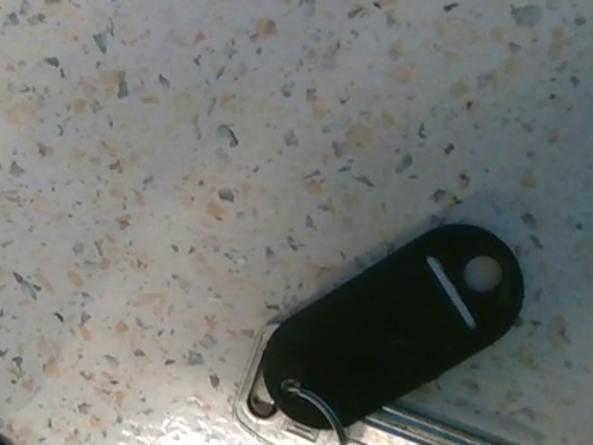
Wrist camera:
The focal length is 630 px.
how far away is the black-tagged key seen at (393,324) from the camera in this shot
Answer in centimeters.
It's about 10.7 cm away.
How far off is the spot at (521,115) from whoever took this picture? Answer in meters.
The spot at (521,115) sits about 0.102 m away.
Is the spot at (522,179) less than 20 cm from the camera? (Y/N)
Y
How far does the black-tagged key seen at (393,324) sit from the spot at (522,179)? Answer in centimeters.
approx 3.2 cm
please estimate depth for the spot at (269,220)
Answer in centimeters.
Depth: 11.3 cm.
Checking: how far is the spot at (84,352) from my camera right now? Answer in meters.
0.124 m from the camera.
